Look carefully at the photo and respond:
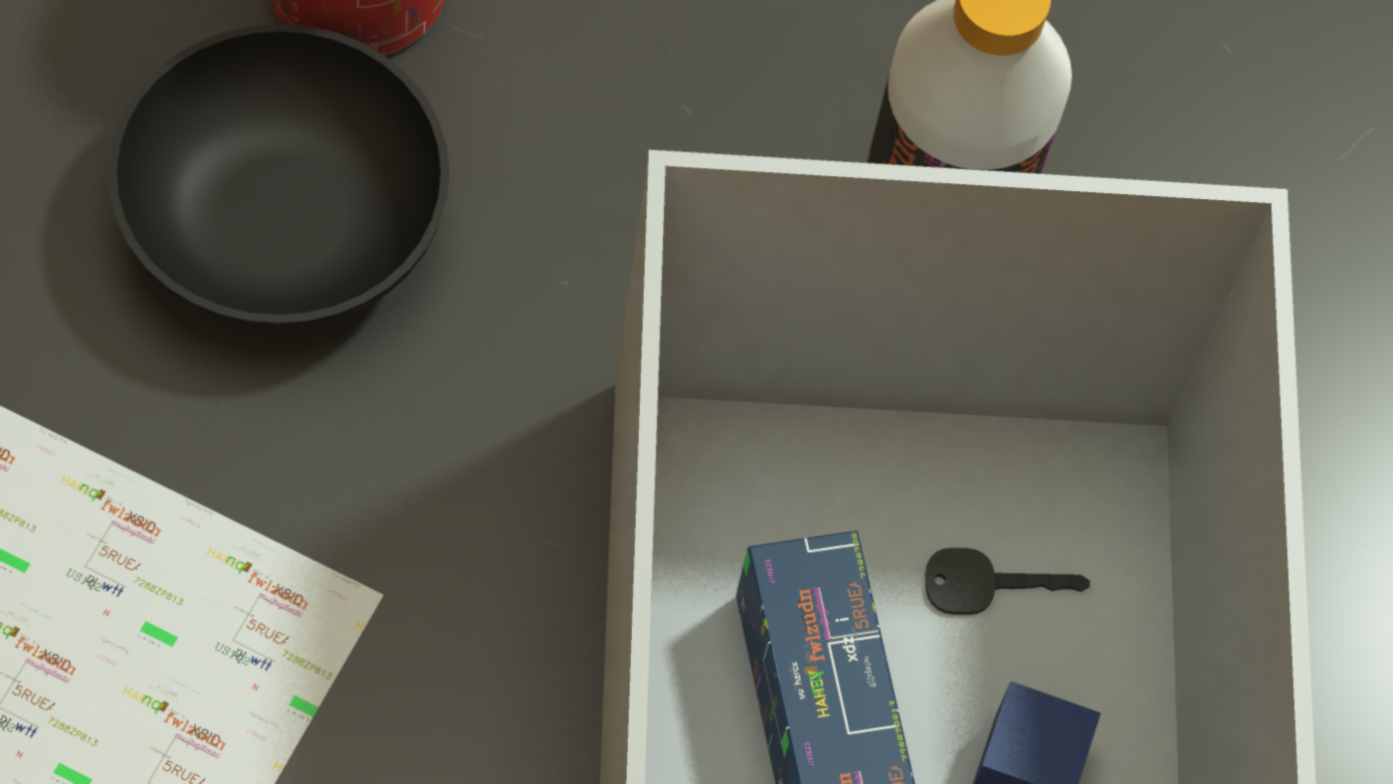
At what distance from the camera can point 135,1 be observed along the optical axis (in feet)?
4.44

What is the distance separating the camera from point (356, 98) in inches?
52.15

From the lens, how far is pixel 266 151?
1.33m

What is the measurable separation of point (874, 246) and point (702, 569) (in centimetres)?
14.5

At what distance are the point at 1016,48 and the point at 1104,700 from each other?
0.23 metres

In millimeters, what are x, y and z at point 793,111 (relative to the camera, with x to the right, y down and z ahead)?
(35, -102, 1355)

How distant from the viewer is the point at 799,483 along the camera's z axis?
1289 millimetres

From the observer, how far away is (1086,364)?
126.7 cm

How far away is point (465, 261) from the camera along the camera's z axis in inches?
51.92

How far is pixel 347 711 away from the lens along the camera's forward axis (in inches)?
48.95

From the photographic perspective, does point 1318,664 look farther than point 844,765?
Yes

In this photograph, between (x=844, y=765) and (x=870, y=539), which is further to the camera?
(x=870, y=539)

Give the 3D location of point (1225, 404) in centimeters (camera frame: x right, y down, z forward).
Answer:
(17.2, 0.4, 121.2)

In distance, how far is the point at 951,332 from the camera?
4.093 feet

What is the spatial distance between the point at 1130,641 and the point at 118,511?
34.9 centimetres

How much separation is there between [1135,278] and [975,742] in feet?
0.55
